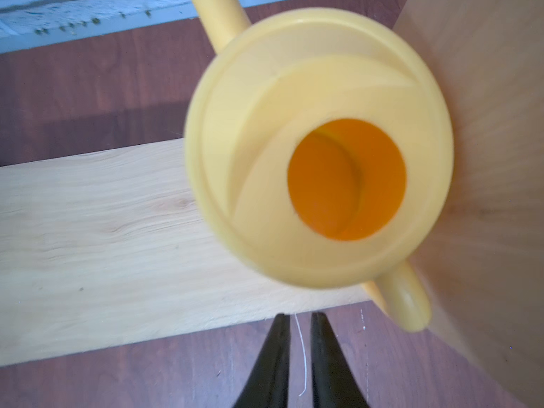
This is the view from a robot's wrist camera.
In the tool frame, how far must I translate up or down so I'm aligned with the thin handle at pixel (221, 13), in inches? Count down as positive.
-4.2
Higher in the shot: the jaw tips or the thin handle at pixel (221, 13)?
the thin handle at pixel (221, 13)
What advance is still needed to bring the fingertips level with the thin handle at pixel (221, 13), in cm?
5.6
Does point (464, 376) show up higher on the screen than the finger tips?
no
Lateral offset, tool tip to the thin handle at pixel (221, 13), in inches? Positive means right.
-1.4
